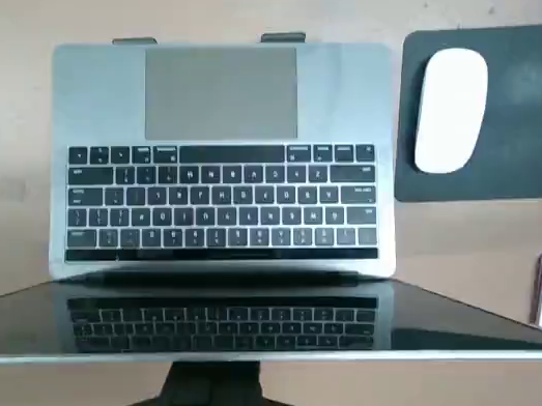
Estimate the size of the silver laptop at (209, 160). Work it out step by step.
Real span ≈ 30.2 cm
Endpoints: (53, 161), (392, 159)
Apparent span = sqrt((392 - 53)^2 + (161 - 159)^2) = 339 px
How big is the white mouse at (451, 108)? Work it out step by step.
Real span ≈ 11.1 cm
Endpoints: (444, 172), (459, 49)
Apparent span = sqrt((459 - 444)^2 + (172 - 49)^2) = 124 px
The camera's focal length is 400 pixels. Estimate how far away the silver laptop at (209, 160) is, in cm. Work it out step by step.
Depth = focal length * real span / apparent span = 400 * 30.2 / 339 = 35.6 cm
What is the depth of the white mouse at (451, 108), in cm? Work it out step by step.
Depth = focal length * real span / apparent span = 400 * 11.1 / 124 = 35.8 cm
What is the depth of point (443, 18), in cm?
36.9
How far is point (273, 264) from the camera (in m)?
0.352
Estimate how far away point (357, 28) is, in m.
0.373
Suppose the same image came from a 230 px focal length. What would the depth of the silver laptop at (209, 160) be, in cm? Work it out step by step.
Depth = focal length * real span / apparent span = 230 * 30.2 / 339 = 20.5 cm
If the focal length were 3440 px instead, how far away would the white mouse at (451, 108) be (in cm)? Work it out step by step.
Depth = focal length * real span / apparent span = 3440 * 11.1 / 124 = 307.9 cm
